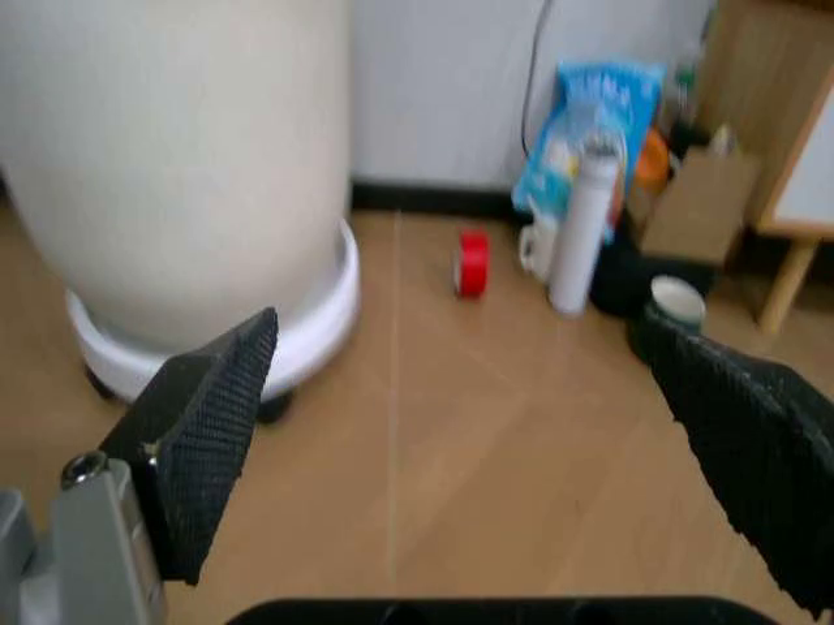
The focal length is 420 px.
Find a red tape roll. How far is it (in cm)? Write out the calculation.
Pixel: (472, 263)
Edge pixels: (456, 264), (489, 264)
Span in the image = 489 - 456 = 33 px
Actual span: about 5.8 cm
Depth = focal length * actual span / span in the image = 420 * 5.8 / 33 = 73.8 cm
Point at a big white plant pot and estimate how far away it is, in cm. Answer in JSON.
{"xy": [171, 156], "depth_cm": 37.7}
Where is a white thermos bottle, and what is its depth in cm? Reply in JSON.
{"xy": [574, 228], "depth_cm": 71.6}
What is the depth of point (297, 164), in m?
0.447
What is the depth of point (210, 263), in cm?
43.6
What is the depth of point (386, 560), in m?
0.473
